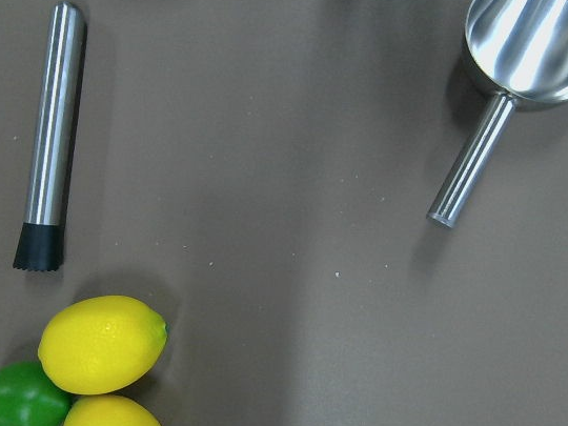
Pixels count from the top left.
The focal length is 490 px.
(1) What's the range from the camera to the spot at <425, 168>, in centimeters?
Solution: about 36.0 centimeters
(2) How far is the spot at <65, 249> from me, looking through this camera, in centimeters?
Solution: about 39.0 centimeters
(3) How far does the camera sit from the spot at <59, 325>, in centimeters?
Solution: about 33.3 centimeters
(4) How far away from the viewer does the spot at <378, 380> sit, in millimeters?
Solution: about 361 millimeters
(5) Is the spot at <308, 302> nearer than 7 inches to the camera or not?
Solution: no
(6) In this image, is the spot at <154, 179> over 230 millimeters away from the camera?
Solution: yes
